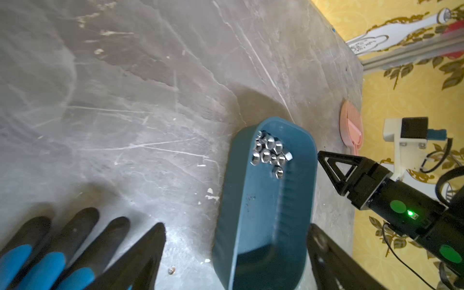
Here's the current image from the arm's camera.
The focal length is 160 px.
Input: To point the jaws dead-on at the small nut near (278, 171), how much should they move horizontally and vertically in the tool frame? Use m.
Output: Shift 0.090 m right and 0.110 m down.
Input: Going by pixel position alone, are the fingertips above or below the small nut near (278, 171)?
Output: In the frame, the fingertips are below the small nut near (278, 171).
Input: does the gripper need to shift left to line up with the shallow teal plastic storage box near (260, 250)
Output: no
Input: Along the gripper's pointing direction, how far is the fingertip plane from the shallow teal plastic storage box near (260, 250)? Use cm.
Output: Looks like 11.6 cm.
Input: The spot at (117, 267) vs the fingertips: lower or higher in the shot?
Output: In the shot, the spot at (117, 267) appears lower than the fingertips.
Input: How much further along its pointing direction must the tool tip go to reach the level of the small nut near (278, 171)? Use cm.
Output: Approx. 20.1 cm.
